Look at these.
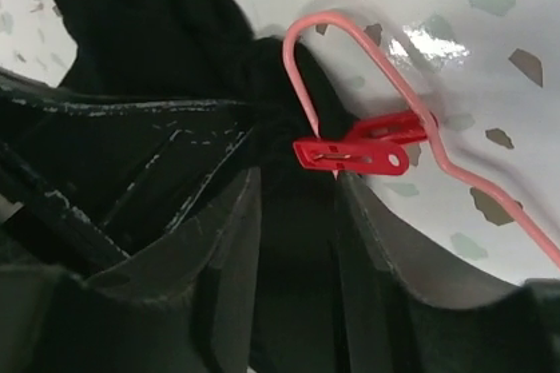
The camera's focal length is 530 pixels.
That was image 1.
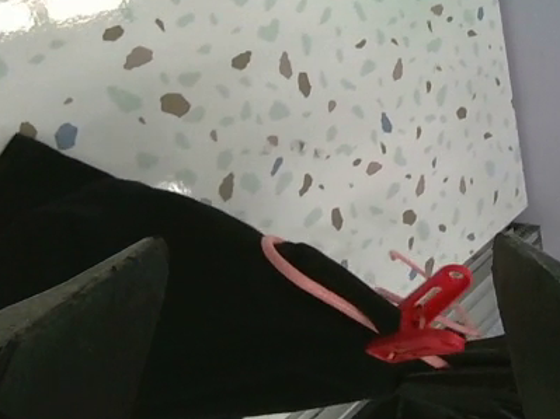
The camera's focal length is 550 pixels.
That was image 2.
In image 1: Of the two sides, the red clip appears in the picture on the right.
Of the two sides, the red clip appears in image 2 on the right.
